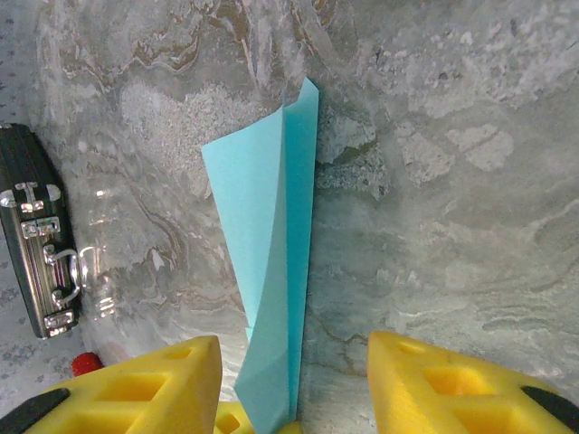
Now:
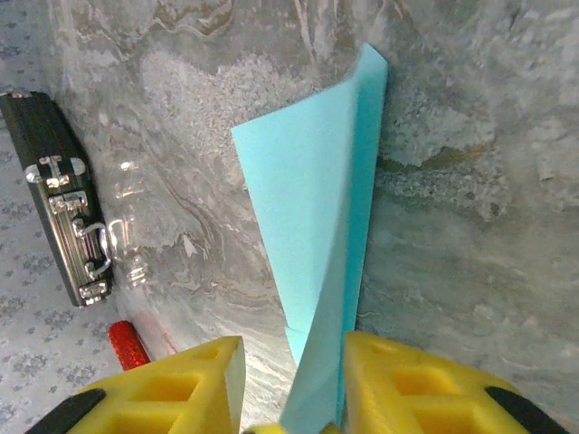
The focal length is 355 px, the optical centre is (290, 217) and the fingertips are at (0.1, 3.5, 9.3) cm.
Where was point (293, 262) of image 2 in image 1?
[246, 258]
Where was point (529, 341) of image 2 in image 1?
[413, 292]
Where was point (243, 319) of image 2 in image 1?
[205, 324]
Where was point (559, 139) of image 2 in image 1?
[411, 135]
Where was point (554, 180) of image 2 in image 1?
[412, 164]
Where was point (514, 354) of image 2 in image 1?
[405, 306]
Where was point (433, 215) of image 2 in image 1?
[344, 201]
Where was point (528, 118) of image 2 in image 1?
[393, 122]
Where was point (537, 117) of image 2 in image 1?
[398, 120]
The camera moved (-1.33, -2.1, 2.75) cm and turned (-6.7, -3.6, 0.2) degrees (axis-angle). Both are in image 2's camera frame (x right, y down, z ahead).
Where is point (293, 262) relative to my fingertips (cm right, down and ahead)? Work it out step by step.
Same point in image 1: (246, 258)
Lens distortion: small
Corrected for the turn = (246, 258) rotated by (6.7, 3.6, -0.2) degrees = (269, 216)
Shift in y = 216 - 262 = -46 px
Pixels from centre = 216 - 217 = -1 px
Depth = (focal length × move down - pixels from centre × move ahead) / shift = (355 × (-2.1) - (-1) × 2.75) / (-46) = (-745.5 - (-2.75)) / (-46) = -742.75 / (-46) = 16.1 cm
Right of the camera = (x - centre x) × depth / focal length = (293 - 290) × 16.1 / 355 = 0.1 cm
Down from the camera = (y - centre y) × depth / focal length = (262 - 217) × 16.1 / 355 = 2.0 cm
From the fingertips = (right, down, depth) - fingertips = (0.1, 2.0, 16.1) - (0.1, 3.5, 9.3) = (0.0, -1.5, 6.8) cm
Between the fingers? no
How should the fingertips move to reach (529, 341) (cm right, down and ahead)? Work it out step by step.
Same point in image 1: (413, 292)
Lens distortion: small
Corrected for the turn = (413, 292) rotated by (6.7, 3.6, -0.2) degrees = (436, 250)
Shift in x = 436 - 529 = -93 px
Pixels from centre = 436 - 290 = 146 px
Depth = (focal length × move right - pixels from centre × move ahead) / shift = (355 × (-1.33) - 146 × 2.75) / (-93) = (-472.15 - 401.5) / (-93) = -873.65 / (-93) = 9.4 cm
Right of the camera = (x - centre x) × depth / focal length = (529 - 290) × 9.4 / 355 = 6.3 cm
Down from the camera = (y - centre y) × depth / focal length = (341 - 217) × 9.4 / 355 = 3.3 cm
From the fingertips = (right, down, depth) - fingertips = (6.3, 3.3, 9.4) - (0.1, 3.5, 9.3) = (6.2, -0.2, 0.1) cm
Between the fingers? no
